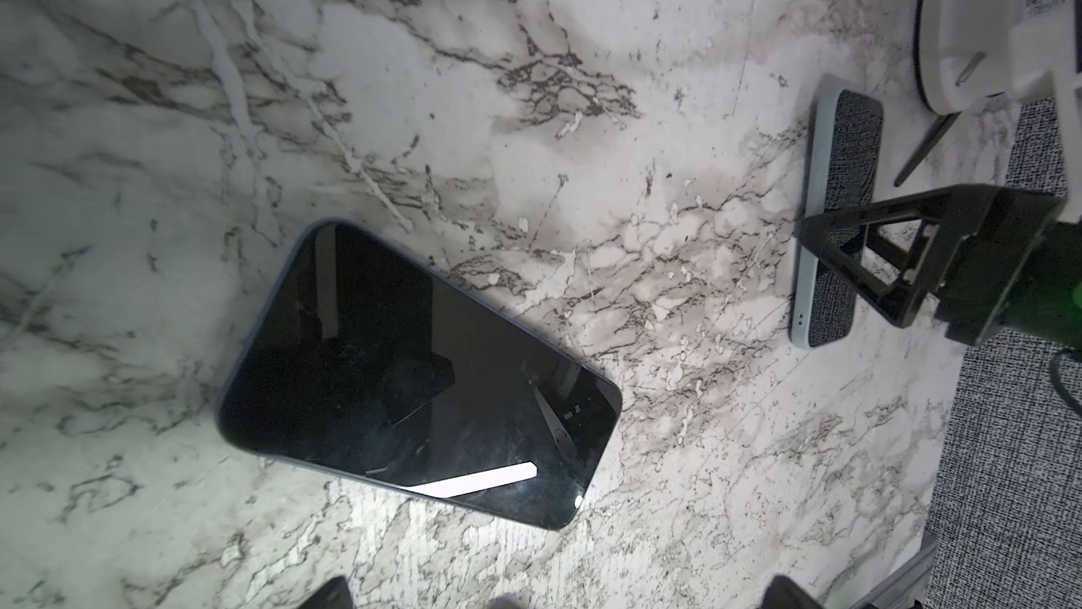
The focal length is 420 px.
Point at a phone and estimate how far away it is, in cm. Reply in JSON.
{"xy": [389, 385], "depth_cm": 14.2}
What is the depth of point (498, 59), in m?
0.15
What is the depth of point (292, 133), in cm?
12.3
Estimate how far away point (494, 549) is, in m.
0.19
